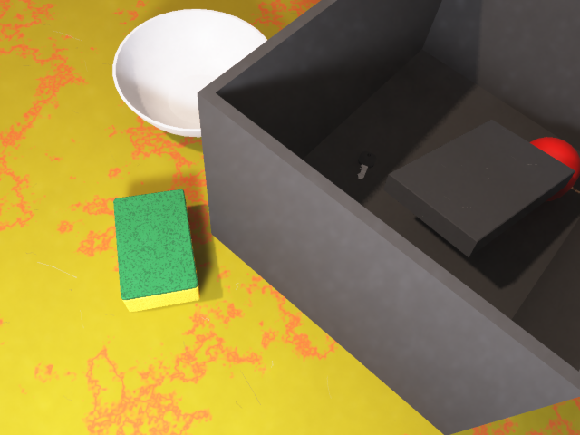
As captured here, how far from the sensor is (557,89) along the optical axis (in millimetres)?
612

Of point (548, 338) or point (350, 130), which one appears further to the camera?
point (350, 130)

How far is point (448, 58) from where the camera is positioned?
68.8 centimetres

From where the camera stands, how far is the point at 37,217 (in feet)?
1.785

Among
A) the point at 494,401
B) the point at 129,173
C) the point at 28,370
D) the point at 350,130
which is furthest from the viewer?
the point at 350,130

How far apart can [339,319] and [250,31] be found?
1.192 feet

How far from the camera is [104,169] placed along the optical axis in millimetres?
578

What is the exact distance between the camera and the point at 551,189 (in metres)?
0.504

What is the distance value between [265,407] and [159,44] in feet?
1.424

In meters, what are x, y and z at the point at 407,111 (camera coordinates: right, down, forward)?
(0.147, -0.133, 0.653)

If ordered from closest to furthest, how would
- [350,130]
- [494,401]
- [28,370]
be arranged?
1. [494,401]
2. [28,370]
3. [350,130]

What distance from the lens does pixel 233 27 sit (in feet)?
2.076

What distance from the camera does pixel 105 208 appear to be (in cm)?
55.6

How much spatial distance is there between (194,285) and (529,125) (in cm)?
46.6

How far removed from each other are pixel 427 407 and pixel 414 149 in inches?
11.86

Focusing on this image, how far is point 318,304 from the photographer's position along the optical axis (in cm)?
47.3

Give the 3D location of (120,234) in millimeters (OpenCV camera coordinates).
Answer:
(-162, 16, 500)

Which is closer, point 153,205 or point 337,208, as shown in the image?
point 337,208

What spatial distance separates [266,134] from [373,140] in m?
0.304

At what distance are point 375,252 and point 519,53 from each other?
0.412 metres

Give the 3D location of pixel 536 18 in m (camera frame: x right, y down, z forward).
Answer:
(0.271, -0.219, 0.574)

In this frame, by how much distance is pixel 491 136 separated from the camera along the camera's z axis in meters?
0.551
